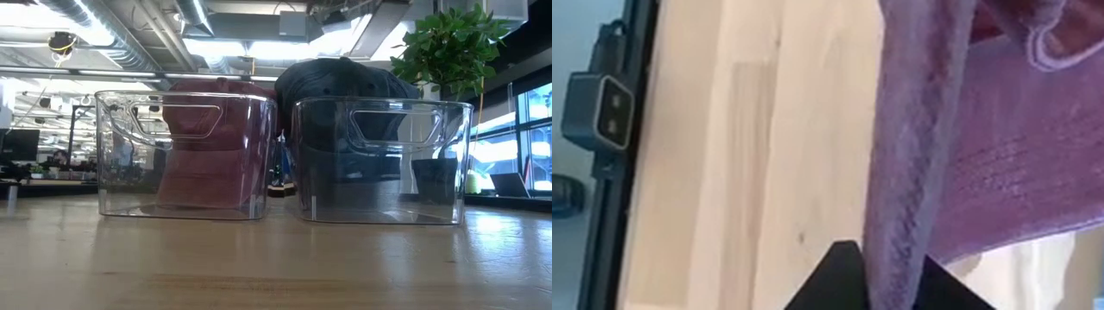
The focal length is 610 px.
<question>What distance separates the hat located at (908, 223) from the camera?</question>
<answer>Approximately 8.1 cm</answer>
<question>What distance separates point (917, 137) from the camera?</question>
<answer>Approximately 7.8 cm</answer>
<question>What distance separates point (585, 305) from the camera?</question>
<answer>Approximately 42.4 cm</answer>
